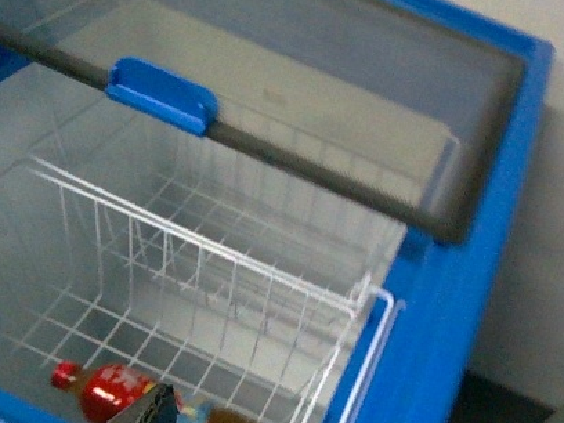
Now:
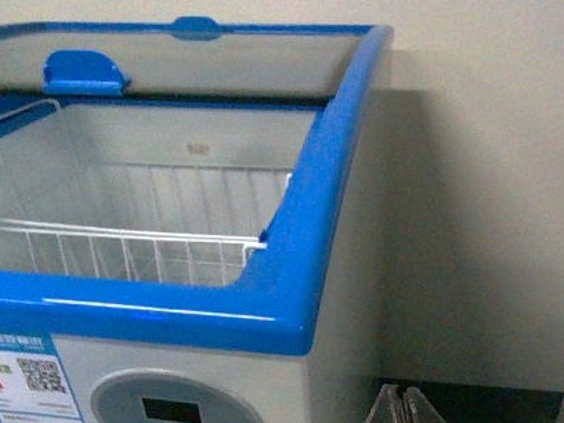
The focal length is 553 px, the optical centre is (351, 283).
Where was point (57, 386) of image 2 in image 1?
out of view
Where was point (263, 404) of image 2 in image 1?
out of view
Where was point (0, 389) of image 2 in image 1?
out of view
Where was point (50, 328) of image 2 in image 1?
out of view
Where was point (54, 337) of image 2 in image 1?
out of view
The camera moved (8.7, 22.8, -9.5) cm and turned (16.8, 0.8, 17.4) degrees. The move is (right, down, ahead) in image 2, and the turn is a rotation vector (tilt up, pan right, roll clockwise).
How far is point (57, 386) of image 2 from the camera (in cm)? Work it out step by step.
Same point in image 1: out of view, so can't triangulate
Depth by eye ≈ 35.0 cm
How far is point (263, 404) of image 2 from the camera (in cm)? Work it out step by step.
Same point in image 1: out of view, so can't triangulate
Depth by eye ≈ 33.7 cm
